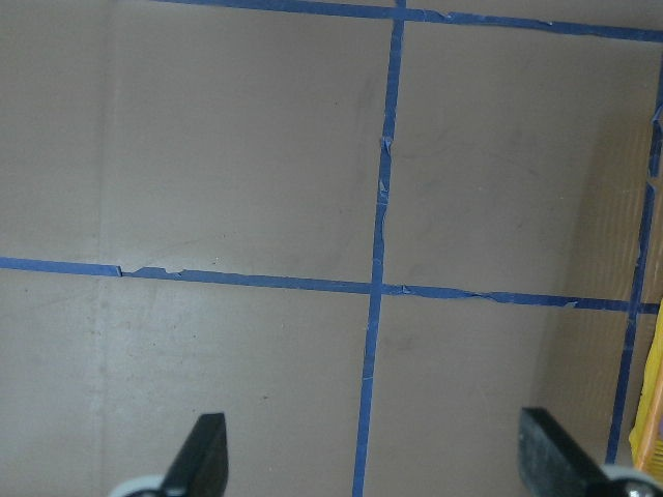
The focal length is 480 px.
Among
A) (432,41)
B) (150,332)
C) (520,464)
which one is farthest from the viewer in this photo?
(150,332)

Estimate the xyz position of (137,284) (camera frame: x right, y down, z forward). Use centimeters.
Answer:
(-17.9, 3.5, 42.7)

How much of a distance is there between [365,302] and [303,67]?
211 mm

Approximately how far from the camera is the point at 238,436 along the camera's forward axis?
44.3 centimetres

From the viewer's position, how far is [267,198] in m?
0.419

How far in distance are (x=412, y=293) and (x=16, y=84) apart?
388 mm

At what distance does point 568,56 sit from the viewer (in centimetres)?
40.7

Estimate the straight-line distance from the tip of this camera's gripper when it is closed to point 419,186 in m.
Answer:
0.288

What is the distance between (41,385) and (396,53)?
1.426 ft

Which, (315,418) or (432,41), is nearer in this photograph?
(432,41)

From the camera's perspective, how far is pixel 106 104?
410 mm

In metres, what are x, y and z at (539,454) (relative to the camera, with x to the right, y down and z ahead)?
(0.055, 0.057, 0.131)

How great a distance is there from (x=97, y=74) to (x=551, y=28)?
0.387m

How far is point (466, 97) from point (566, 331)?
8.97 inches

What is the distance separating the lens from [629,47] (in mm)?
406

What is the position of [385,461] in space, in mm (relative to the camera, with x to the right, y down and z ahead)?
(45, 202, 446)

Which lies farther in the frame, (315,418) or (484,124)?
(315,418)

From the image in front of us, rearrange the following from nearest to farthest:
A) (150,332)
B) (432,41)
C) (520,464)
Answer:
(520,464)
(432,41)
(150,332)

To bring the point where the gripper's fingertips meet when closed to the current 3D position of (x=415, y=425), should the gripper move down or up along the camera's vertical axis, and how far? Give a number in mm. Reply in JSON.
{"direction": "down", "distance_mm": 106}

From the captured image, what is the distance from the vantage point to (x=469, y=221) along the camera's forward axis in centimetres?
42.2

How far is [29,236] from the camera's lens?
1.384ft

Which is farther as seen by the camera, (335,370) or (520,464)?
(335,370)

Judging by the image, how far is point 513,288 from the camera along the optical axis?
1.407 feet

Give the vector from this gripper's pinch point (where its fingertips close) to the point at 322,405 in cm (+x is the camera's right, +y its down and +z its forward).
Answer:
(-2.5, 8.7, 28.0)

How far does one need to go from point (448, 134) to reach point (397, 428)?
27.0 centimetres

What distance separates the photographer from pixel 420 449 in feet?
1.461

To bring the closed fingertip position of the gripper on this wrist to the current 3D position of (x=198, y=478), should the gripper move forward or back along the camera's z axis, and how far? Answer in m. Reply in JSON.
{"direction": "back", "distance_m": 0.046}
